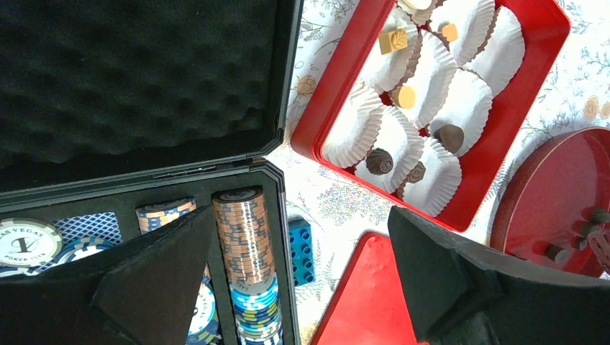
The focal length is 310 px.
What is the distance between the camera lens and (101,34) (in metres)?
0.151

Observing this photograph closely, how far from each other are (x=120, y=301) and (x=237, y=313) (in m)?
0.197

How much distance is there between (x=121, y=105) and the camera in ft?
0.599

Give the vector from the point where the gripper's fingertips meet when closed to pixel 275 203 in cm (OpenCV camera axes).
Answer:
(-2.3, 0.4, 10.1)

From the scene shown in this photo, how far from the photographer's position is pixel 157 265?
92mm

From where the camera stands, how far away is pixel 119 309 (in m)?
0.073

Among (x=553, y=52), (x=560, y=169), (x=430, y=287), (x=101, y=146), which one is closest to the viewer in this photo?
(x=430, y=287)

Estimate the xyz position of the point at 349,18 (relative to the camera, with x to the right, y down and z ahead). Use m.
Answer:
(0.041, -0.150, 0.293)

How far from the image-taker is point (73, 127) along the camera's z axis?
18.2cm

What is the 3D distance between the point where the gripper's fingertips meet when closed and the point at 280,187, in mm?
101

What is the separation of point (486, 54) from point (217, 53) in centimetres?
32.5

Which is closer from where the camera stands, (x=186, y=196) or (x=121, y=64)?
(x=121, y=64)

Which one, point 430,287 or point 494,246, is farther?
point 494,246

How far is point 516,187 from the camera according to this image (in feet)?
1.366

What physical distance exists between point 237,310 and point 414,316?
17.3 cm

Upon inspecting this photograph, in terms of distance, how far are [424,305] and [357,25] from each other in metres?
0.243

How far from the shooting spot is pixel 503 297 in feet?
0.215

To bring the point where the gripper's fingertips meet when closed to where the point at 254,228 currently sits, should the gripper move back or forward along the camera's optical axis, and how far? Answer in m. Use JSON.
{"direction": "forward", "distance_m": 0.081}

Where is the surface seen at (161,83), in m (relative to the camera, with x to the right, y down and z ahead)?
(-0.086, -0.055, 0.182)

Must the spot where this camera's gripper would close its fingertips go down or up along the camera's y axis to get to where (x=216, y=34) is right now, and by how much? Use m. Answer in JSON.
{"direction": "up", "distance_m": 0.097}

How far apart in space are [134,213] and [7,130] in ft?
0.269

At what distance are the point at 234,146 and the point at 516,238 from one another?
0.449 metres

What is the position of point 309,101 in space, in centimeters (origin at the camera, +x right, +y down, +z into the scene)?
(0.3, -7.1, 29.6)

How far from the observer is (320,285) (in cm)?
34.7

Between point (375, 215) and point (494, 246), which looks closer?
point (375, 215)

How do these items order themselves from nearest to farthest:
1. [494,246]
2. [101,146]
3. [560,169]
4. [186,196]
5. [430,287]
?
[430,287] → [101,146] → [186,196] → [494,246] → [560,169]

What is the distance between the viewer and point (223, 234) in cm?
23.0
